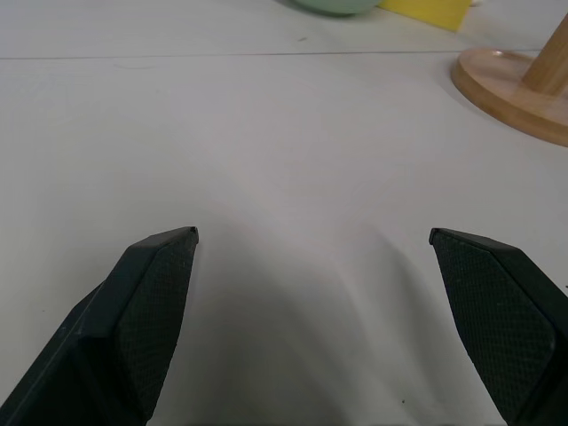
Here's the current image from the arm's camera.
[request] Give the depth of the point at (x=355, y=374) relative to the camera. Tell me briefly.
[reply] 105 mm from the camera.
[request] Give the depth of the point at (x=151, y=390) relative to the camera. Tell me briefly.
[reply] 68 mm from the camera.
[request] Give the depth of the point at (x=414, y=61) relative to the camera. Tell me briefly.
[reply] 291 mm from the camera.
